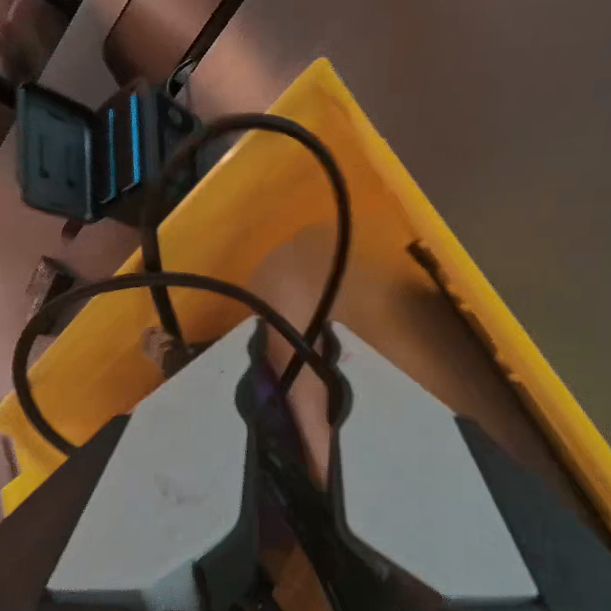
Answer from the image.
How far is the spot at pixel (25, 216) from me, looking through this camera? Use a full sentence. The distance from the camera to the spot at pixel (25, 216) is 43.9 centimetres.
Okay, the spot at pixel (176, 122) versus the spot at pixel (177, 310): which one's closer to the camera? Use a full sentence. Comparing the spot at pixel (176, 122) with the spot at pixel (177, 310), the nearer to the camera is the spot at pixel (177, 310).
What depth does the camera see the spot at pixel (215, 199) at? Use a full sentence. The spot at pixel (215, 199) sits 16.7 centimetres from the camera.
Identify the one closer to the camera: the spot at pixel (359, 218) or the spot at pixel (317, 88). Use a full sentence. Comparing the spot at pixel (359, 218) with the spot at pixel (317, 88), the nearer to the camera is the spot at pixel (317, 88).
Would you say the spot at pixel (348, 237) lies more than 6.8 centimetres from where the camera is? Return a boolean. True
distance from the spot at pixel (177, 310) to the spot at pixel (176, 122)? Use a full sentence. From the spot at pixel (177, 310) to the spot at pixel (176, 122) it is 15.0 centimetres.
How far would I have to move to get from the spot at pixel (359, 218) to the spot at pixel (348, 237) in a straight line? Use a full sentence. The distance separating the spot at pixel (359, 218) and the spot at pixel (348, 237) is roughly 2.6 centimetres.
